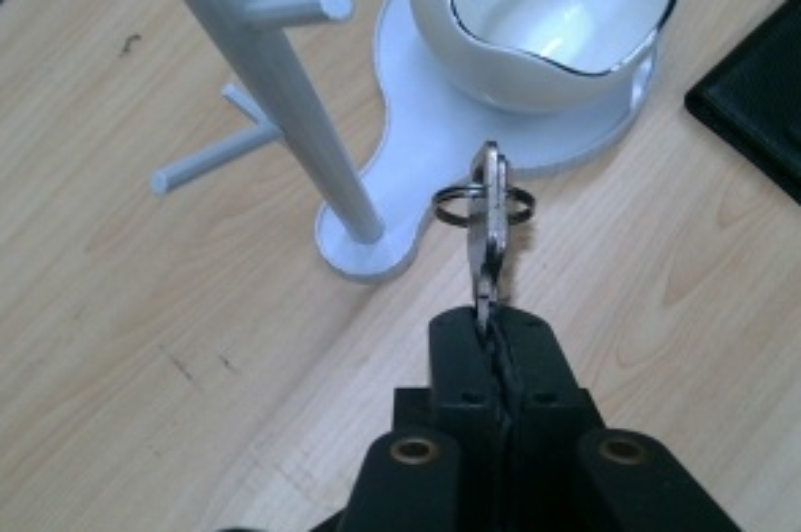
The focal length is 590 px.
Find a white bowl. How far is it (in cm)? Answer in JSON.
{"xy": [522, 31], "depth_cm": 34.5}
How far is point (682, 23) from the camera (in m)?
0.355
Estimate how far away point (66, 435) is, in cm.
33.6
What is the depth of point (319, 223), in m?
0.334
